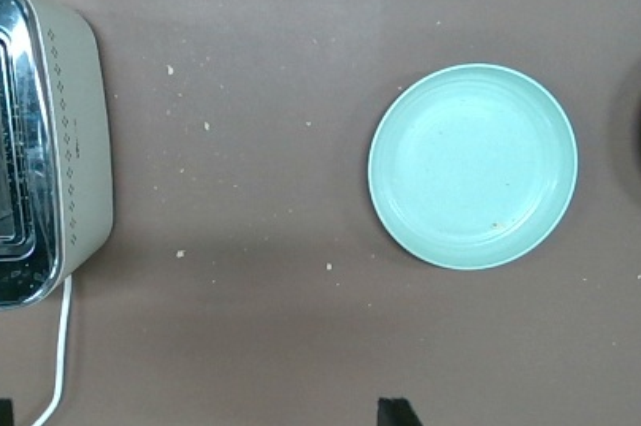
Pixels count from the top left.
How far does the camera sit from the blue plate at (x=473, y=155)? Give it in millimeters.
roughly 598 millimeters

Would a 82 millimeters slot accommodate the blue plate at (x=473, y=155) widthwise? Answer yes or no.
no

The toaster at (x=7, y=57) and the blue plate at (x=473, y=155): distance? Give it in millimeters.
roughly 431 millimeters

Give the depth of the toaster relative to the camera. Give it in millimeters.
roughly 428 millimeters

